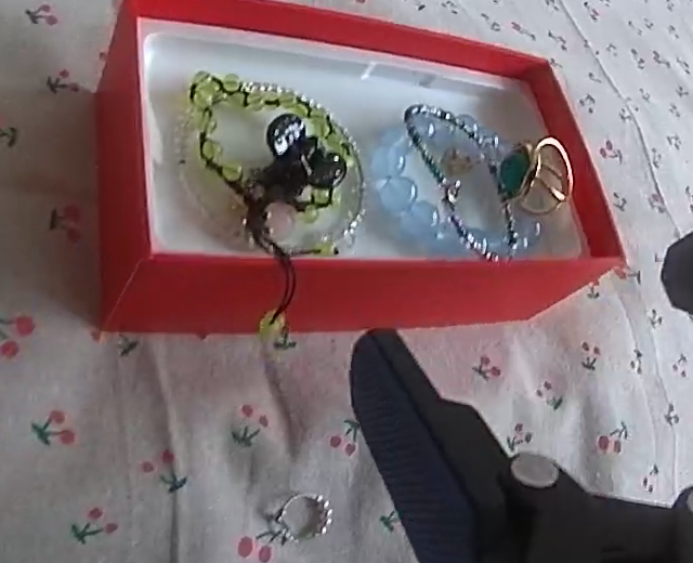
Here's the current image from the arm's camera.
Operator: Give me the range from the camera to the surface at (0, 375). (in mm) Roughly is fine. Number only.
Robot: 164
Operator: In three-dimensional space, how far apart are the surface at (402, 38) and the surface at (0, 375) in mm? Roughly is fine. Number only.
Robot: 176
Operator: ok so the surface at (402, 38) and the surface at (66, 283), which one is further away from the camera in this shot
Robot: surface at (402, 38)
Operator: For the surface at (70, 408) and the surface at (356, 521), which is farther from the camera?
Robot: surface at (356, 521)
